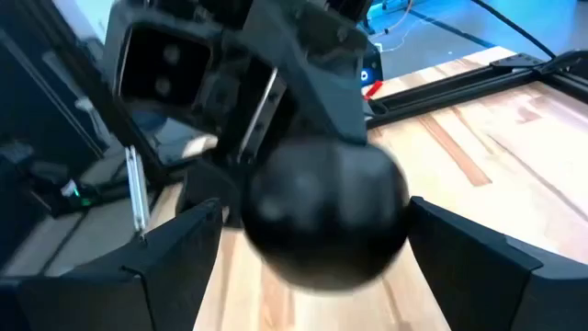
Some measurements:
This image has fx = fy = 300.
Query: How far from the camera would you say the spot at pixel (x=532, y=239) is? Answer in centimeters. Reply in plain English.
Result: In camera coordinates, the spot at pixel (x=532, y=239) has a depth of 29.6 cm.
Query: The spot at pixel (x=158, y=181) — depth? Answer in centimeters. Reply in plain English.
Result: The spot at pixel (x=158, y=181) is at a depth of 60.6 cm.
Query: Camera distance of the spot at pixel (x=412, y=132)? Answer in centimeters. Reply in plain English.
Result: From the lens, the spot at pixel (x=412, y=132) is about 49.8 cm away.
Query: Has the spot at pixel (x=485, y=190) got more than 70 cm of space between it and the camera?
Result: No.
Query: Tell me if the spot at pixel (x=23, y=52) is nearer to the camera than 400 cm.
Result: Yes.
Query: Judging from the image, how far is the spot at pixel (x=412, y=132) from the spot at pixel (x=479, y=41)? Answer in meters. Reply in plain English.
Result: The actual distance between the spot at pixel (x=412, y=132) and the spot at pixel (x=479, y=41) is close to 2.596 m.
